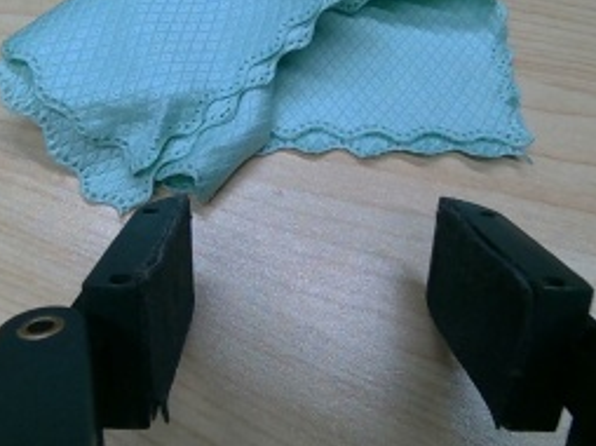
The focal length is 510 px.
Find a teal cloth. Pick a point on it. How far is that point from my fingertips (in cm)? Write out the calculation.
Where the fingertips would meet: at (311, 250), depth ~ 11.2 cm
Teal cloth: at (235, 50), depth ~ 12.3 cm
Forward = object depth - fingertip depth = 12.3 - 11.2 = 1.1 cm
Right of the fingertips ~ -1.7 cm
Down from the fingertips ~ -4.8 cm
Total distance = sqrt(forward**2 + right**2 + down**2) = sqrt(1.1**2 + (-1.7)**2 + (-4.8)**2) = 5.2 cm
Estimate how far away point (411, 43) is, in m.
0.143
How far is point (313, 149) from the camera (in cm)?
12.7
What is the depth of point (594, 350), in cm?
6.4
